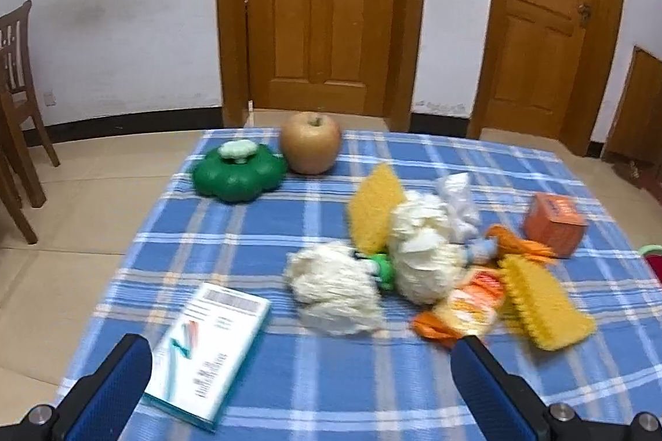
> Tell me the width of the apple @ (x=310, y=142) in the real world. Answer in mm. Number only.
64
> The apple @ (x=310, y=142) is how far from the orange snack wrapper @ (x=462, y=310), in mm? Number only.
219
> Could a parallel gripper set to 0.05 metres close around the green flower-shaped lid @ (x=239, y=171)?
No
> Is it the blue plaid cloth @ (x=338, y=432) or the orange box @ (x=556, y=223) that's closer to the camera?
blue plaid cloth
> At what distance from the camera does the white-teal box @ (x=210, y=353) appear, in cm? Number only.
18.9
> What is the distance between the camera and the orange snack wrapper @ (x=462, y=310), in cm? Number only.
21.1
